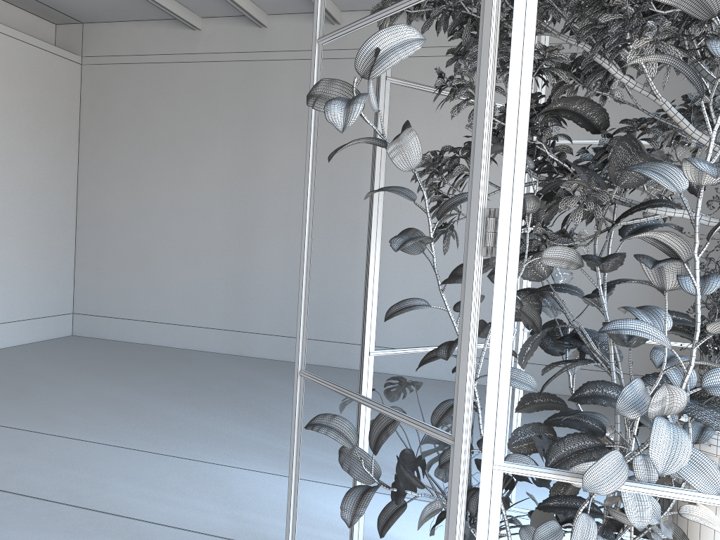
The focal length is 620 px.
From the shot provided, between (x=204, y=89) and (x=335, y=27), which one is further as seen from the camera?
(x=204, y=89)

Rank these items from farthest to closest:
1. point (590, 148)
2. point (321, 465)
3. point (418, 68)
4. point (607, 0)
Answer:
point (418, 68) → point (590, 148) → point (321, 465) → point (607, 0)

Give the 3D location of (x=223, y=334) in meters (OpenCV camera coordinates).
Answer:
(-1.78, 0.84, 8.13)

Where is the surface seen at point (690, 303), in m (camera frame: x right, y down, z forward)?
(3.48, 0.35, 6.57)

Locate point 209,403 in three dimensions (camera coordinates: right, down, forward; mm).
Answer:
(-1405, 1241, 5807)

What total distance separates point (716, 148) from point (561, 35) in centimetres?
64

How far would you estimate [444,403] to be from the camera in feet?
5.58

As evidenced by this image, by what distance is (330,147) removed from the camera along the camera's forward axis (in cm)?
763

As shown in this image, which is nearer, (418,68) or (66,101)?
(418,68)

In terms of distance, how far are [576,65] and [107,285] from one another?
7.67 m

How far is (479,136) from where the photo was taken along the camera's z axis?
4.60ft

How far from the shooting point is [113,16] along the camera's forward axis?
821 cm

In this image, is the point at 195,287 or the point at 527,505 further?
the point at 195,287

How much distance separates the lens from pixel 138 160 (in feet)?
27.5

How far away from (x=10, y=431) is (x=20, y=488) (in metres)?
1.16

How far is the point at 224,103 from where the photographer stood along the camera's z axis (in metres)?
8.01

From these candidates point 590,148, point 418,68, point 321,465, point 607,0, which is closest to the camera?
point 607,0

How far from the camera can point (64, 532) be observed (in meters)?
3.25

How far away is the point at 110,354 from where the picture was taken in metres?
7.66

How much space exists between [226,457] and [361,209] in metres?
3.84

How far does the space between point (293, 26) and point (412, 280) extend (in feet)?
11.4

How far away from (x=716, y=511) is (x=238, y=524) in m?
2.43

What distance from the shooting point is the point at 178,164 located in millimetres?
8225
